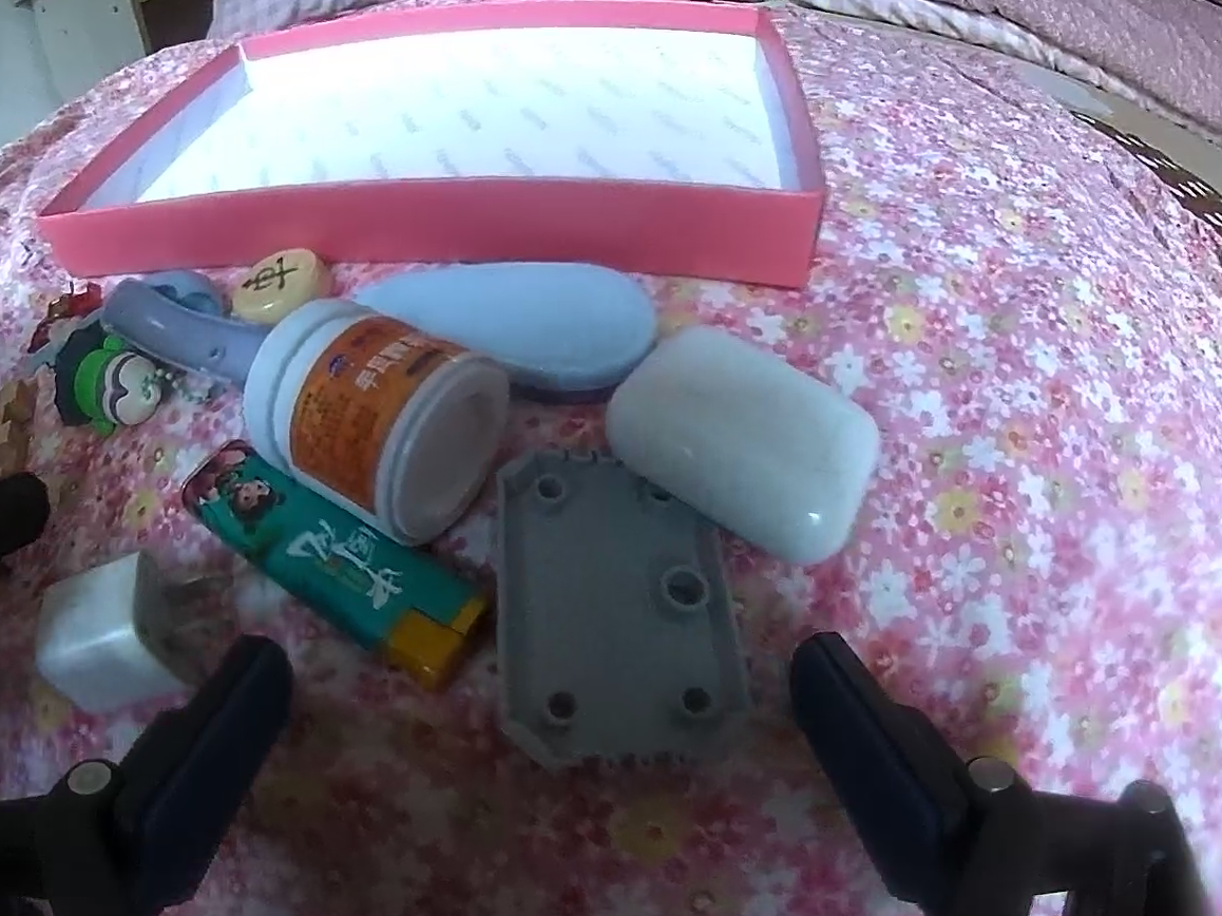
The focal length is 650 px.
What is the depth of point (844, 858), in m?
0.092
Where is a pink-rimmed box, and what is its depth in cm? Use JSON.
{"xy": [480, 132], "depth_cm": 23.0}
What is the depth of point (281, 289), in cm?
17.1
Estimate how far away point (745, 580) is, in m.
0.127
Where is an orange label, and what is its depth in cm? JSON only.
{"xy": [351, 399], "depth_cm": 11.2}
